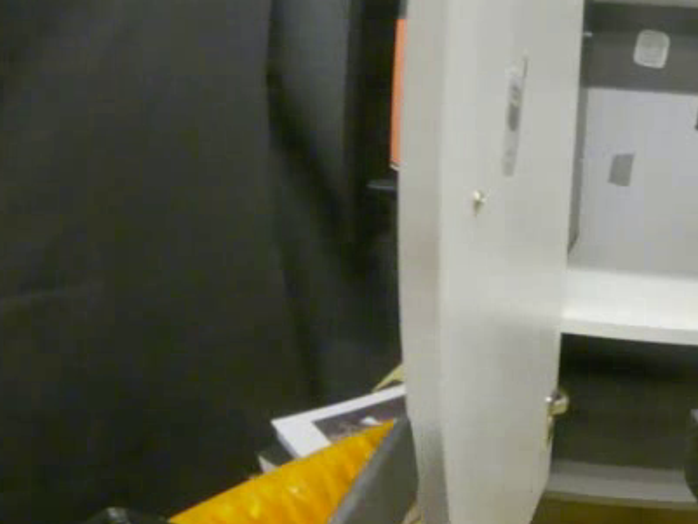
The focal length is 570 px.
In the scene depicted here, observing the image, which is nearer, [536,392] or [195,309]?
[536,392]

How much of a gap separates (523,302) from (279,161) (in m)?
0.845

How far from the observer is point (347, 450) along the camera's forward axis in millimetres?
143

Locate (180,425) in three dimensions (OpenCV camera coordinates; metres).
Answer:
(-0.327, 0.331, 0.944)

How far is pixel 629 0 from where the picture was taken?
1.676 ft

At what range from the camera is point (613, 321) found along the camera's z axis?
1.261 feet

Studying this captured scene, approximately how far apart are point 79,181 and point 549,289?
0.679 metres

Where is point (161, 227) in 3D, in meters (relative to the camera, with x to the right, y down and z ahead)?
(-0.309, -0.051, 0.867)

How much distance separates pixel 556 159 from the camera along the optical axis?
0.994 ft

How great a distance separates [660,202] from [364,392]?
814mm

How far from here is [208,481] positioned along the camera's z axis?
0.997 metres

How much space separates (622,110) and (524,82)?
1.411ft

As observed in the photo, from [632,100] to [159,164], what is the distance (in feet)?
2.274

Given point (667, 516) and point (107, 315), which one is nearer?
point (667, 516)

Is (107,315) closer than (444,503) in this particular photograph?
No

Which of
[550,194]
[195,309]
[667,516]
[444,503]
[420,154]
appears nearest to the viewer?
[420,154]

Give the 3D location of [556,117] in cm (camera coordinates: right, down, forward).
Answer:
(11.5, -9.3, 28.8)

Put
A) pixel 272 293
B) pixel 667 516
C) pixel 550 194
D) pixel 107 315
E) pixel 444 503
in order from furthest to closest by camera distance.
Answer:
1. pixel 272 293
2. pixel 107 315
3. pixel 667 516
4. pixel 550 194
5. pixel 444 503

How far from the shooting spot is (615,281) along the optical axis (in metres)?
0.477

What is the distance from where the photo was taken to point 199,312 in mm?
955

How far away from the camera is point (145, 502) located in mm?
884

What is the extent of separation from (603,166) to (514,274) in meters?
0.439

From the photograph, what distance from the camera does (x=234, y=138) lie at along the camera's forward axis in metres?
0.939
